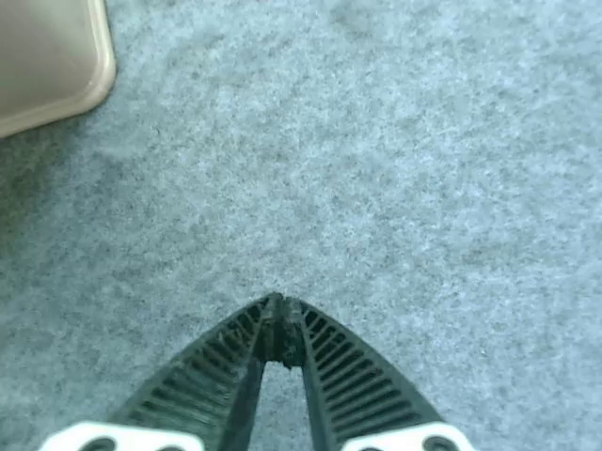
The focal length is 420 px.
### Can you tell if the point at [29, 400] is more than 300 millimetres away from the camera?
No

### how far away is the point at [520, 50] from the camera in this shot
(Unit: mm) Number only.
157

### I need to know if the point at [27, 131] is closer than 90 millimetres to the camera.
No

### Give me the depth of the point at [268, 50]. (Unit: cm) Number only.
16.9

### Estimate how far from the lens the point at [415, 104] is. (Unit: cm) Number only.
15.6

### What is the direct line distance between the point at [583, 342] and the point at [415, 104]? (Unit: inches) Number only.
3.8

